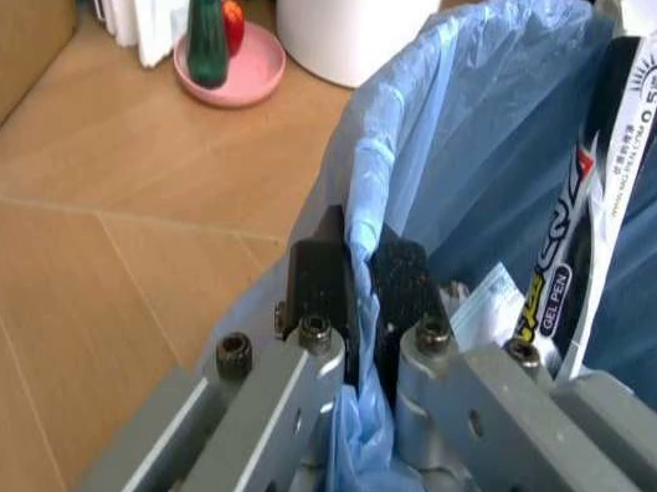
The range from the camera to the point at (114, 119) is 66.1 cm.
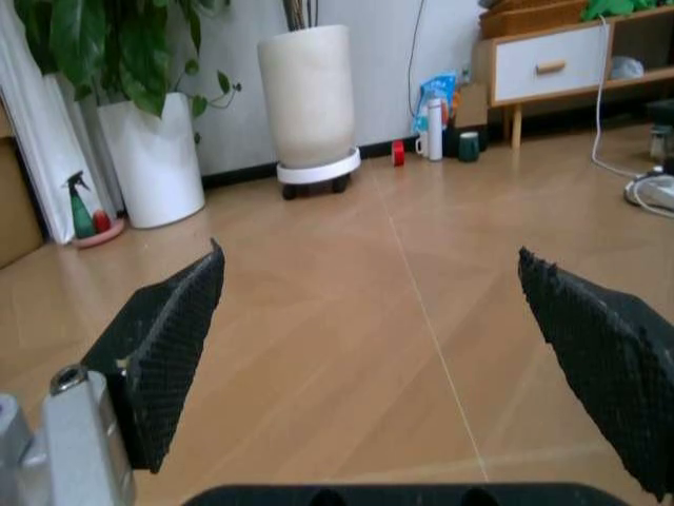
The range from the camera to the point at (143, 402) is 7.5 cm.
